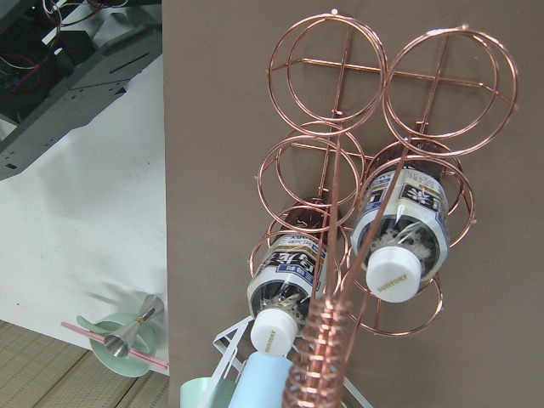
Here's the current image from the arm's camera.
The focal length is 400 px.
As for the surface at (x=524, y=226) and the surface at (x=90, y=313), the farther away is the surface at (x=90, y=313).
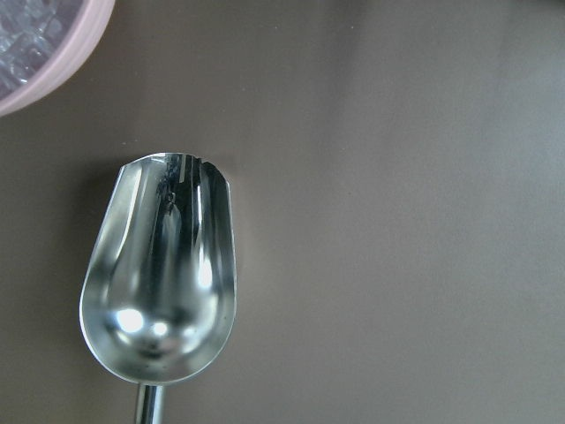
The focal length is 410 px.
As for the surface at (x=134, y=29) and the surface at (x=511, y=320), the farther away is the surface at (x=511, y=320).
